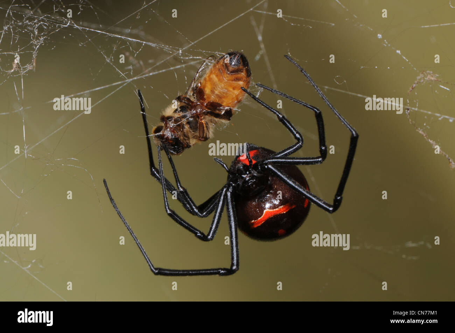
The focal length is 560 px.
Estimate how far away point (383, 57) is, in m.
0.080
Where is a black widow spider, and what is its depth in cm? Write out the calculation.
Position in the image: (252, 188)
Opposite edges: (138, 244), (358, 135)
Size in the image = √((358 − 138)² + (244 − 135)²) = 246 px
Physical size ≈ 2.7 cm
Distance = focal length × physical size / size in the image = 560 × 2.7 / 246 = 6.1 cm
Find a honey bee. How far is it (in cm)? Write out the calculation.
Position in the image: (204, 102)
Opposite edges: (165, 146), (245, 57)
Size in the image = √((245 − 165)² + (146 − 57)²) = 120 px
Physical size ≈ 1.2 cm
Distance = focal length × physical size / size in the image = 560 × 1.2 / 120 = 5.6 cm
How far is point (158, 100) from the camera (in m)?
0.064
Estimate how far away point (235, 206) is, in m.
0.063
